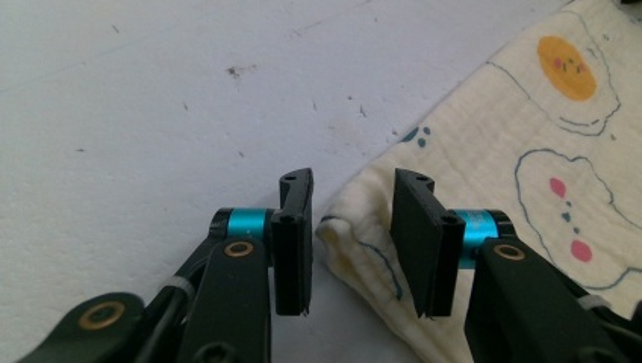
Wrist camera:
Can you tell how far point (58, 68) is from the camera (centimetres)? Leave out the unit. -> 13
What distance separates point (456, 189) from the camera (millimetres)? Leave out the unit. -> 109
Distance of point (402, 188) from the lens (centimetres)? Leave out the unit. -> 9
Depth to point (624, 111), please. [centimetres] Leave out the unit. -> 17
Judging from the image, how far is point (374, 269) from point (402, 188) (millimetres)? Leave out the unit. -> 23
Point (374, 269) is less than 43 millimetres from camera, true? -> no
